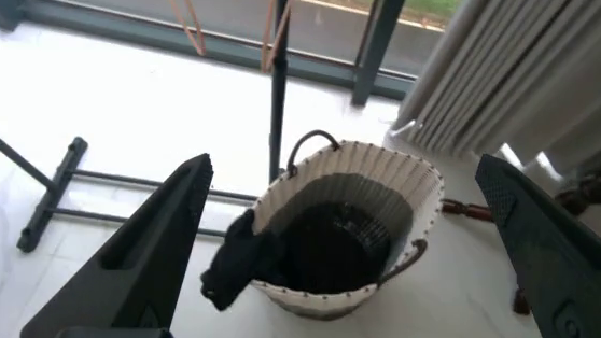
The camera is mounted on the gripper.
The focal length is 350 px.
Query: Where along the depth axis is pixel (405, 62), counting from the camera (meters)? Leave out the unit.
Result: 1.47
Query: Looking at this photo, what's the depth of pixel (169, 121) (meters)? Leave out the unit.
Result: 1.39
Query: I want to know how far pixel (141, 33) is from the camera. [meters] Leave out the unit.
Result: 1.51
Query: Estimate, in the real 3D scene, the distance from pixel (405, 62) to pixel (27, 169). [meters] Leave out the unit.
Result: 1.40
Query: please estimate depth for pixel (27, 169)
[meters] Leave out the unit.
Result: 1.05
